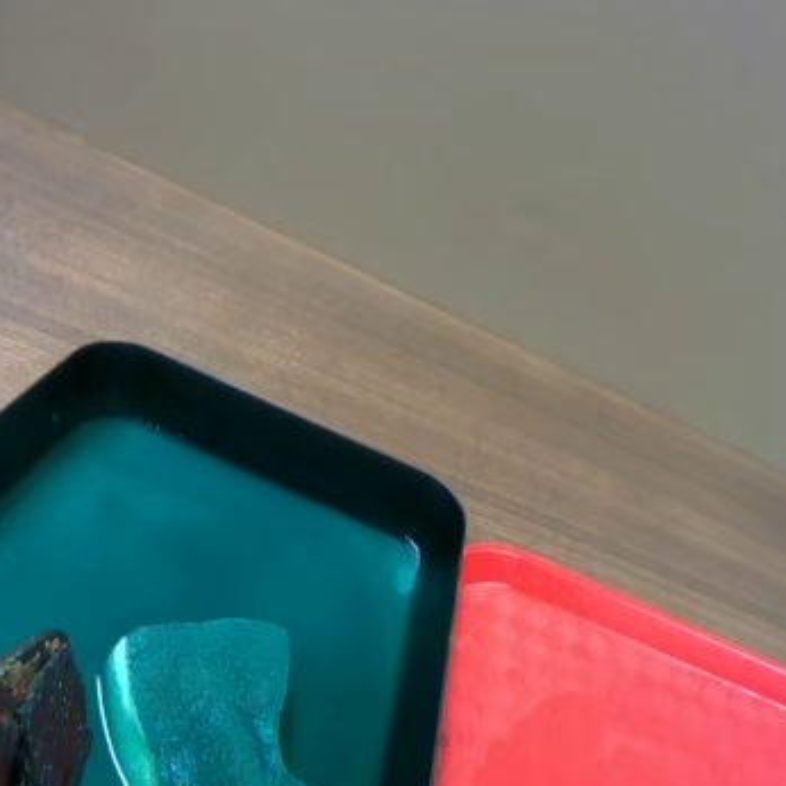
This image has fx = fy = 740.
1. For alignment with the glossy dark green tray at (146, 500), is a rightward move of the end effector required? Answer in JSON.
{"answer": false}
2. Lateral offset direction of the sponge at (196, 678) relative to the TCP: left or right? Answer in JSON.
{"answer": "left"}
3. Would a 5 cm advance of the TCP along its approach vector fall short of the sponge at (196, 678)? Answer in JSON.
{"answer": true}
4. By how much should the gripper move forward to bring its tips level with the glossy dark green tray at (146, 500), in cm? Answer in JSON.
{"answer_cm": 19.3}
